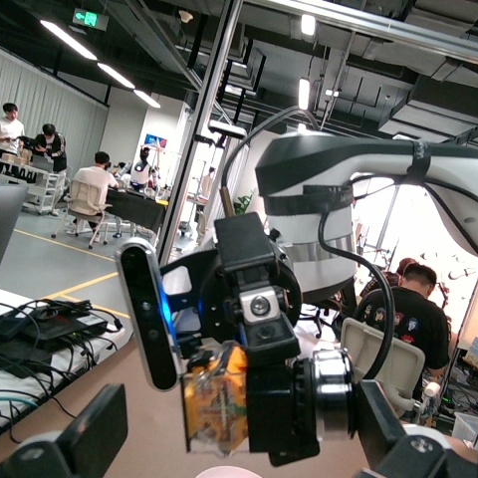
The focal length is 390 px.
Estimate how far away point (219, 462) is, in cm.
83.0
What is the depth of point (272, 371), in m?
0.166
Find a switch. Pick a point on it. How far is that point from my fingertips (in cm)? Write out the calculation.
Where the fingertips would meet: at (242, 389), depth ~ 16.4 cm
Switch: at (216, 399), depth ~ 16.5 cm
Ahead = object depth - fingertip depth = 16.5 - 16.4 = 0.1 cm
Right of the fingertips ~ -1.1 cm
Down from the fingertips ~ 0.5 cm
Straight-line distance = sqrt(ahead**2 + right**2 + down**2) = sqrt(0.1**2 + (-1.1)**2 + 0.5**2) = 1.2 cm
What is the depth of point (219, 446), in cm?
16.5
